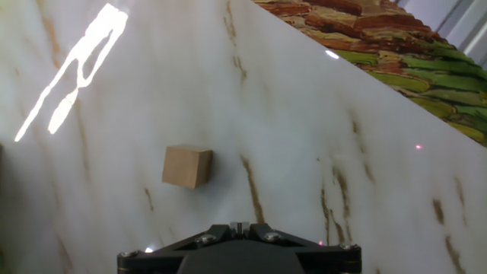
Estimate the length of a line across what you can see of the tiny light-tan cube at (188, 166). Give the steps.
Physical size ≈ 4.0 cm
Edge pixels: (164, 162), (209, 170)
Apparent size = √((209 - 164)² + (170 - 162)²) = 46 px
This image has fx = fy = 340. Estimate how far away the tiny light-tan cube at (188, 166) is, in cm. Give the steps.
Depth = focal length × physical size / apparent size = 340 × 4.0 / 46 = 29.6 cm
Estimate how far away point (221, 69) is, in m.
0.306
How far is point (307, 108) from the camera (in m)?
0.289
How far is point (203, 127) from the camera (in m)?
0.309
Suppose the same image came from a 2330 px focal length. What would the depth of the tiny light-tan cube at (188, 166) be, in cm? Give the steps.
Depth = focal length × physical size / apparent size = 2330 × 4.0 / 46 = 202.6 cm
